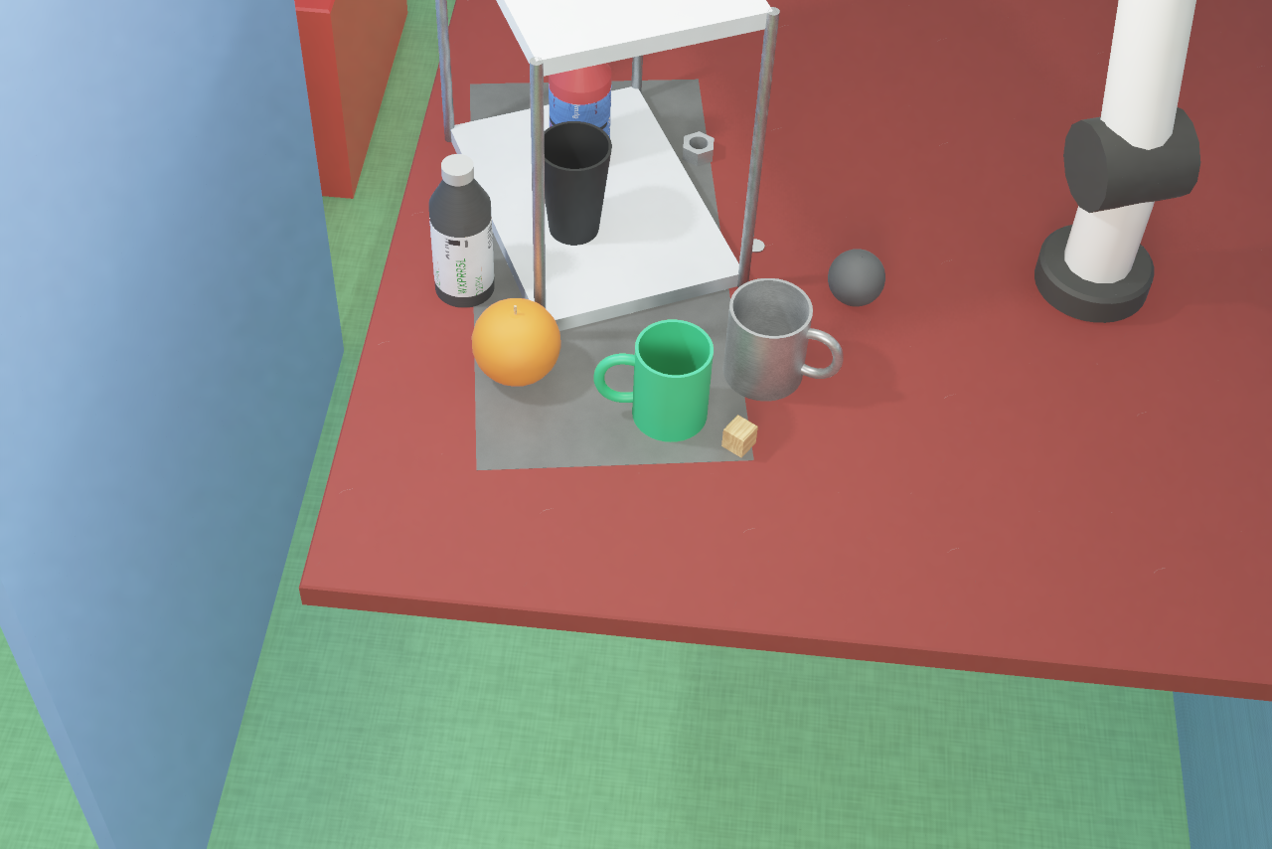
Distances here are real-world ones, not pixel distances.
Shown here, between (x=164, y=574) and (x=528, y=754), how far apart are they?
62.9 cm

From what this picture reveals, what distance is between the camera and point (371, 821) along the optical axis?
2.344 meters

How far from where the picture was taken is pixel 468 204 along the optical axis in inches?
64.61

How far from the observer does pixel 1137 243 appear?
170.4 centimetres

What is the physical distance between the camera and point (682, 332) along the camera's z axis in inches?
63.56

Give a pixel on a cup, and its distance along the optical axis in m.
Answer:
(575, 180), 1.688 m

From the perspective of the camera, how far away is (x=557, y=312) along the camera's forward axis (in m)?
1.708

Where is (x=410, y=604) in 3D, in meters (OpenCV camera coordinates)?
(-0.194, 0.156, 1.520)

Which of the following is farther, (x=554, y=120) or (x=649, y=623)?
(x=554, y=120)

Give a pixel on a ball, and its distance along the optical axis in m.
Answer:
(857, 277), 1.708 m

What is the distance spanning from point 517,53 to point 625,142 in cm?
20.8

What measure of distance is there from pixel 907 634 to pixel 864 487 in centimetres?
16.0

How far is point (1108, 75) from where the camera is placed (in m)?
1.599

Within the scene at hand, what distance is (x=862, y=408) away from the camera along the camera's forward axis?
166.6cm

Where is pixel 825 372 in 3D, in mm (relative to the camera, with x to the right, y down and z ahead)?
(178, -49, 1651)

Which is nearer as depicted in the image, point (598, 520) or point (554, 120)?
point (598, 520)

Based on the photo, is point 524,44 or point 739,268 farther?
point 739,268

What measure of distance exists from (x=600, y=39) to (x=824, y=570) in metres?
0.496

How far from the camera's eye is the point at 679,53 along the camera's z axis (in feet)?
6.553
